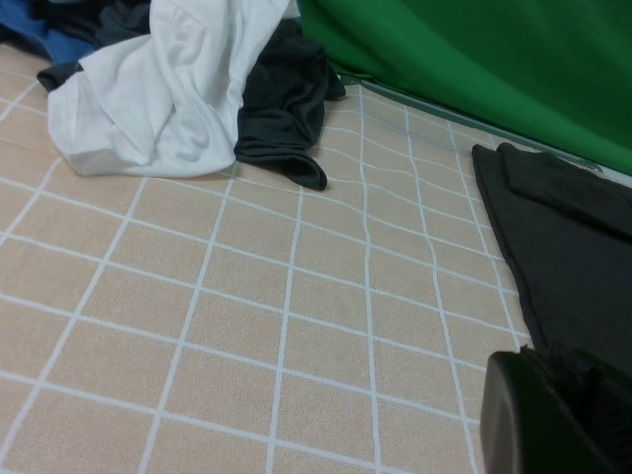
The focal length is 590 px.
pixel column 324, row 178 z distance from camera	0.417 metres
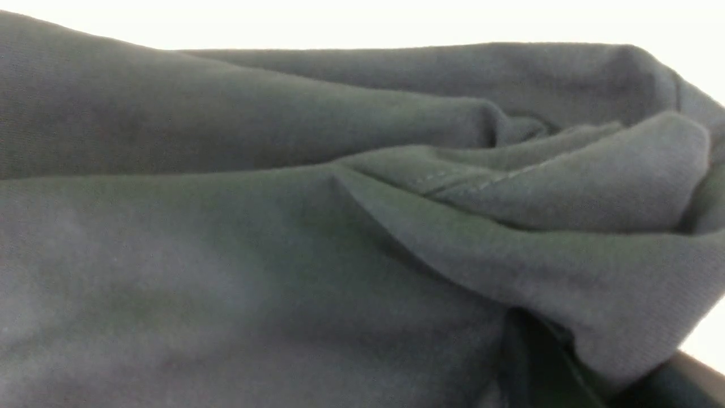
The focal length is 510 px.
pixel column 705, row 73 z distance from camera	0.141 metres
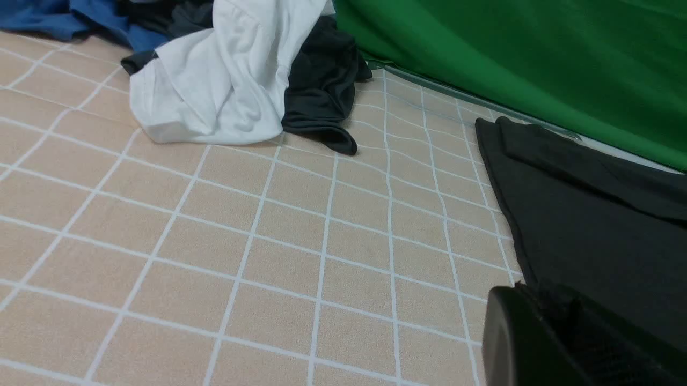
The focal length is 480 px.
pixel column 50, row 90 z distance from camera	0.352 metres
